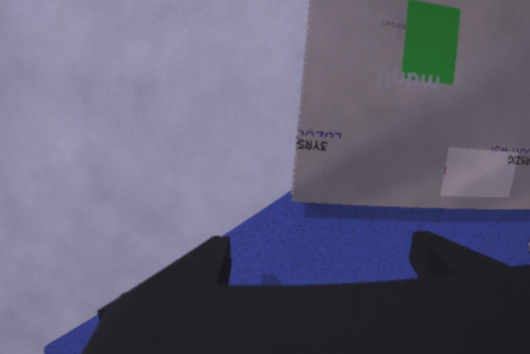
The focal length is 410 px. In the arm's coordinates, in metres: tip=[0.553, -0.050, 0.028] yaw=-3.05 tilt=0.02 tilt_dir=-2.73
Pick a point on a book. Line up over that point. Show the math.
Book: pixel (450, 16)
Where the gripper would land: (315, 224)
Error right in the image ≈ 0.058 m
Error up in the image ≈ 0.099 m
Image right, in the arm's axes = (cos(yaw), sin(yaw)) = (cos(-3.05), sin(-3.05)) = (-0.996, -0.091)
Image up, in the arm's axes = (-sin(yaw), cos(yaw)) = (0.091, -0.996)
Move = error right · image right + error up · image up = 0.058 · (-0.996, -0.091) + 0.099 · (0.091, -0.996) = (-0.049, -0.104) m
Target = tip + move = (0.553, -0.050) + (-0.049, -0.104) = (0.504, -0.154) m
Length of the move = √((-0.049)² + (-0.104)²) = 0.115 m
Lined up already (within 0.02 m)? 0.115 ≥ 0.02, so no
